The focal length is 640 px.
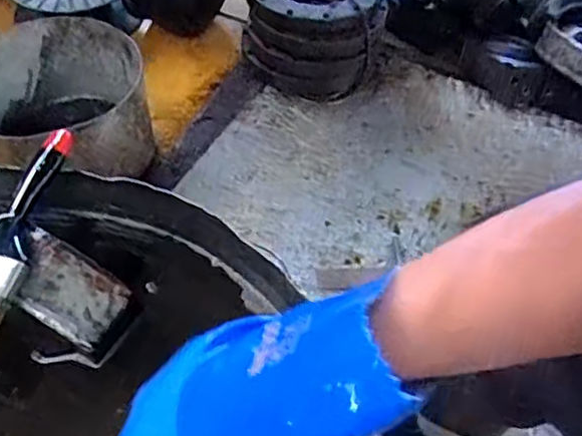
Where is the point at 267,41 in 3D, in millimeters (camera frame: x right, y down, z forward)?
(-44, -329, 1176)

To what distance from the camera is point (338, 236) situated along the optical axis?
1061mm

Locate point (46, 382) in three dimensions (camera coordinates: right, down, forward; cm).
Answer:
(-20.0, 13.5, 53.1)

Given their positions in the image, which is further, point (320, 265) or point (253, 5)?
point (253, 5)

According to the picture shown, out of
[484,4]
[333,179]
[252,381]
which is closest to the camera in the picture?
[252,381]

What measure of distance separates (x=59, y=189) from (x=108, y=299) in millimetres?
157

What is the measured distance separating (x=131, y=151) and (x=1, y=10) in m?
0.637

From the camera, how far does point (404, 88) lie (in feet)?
4.306

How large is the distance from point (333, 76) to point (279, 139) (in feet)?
0.613

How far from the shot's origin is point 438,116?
1.289 metres

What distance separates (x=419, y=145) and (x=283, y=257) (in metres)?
0.402

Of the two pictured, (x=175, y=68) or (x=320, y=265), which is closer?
(x=320, y=265)

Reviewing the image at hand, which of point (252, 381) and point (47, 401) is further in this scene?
point (47, 401)

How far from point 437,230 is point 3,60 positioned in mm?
785

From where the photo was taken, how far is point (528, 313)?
31.2 cm

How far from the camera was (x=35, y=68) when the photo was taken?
110.6 cm

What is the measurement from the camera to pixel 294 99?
123.0cm

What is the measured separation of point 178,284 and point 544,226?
0.371m

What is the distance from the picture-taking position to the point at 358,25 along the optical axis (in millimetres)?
1158

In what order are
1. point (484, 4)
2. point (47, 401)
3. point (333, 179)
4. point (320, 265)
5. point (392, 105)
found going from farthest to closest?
point (484, 4)
point (392, 105)
point (333, 179)
point (320, 265)
point (47, 401)

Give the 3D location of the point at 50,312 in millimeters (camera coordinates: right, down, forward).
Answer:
(-189, 74, 507)

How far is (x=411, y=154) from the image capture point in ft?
3.966

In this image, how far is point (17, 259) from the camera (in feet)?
1.666
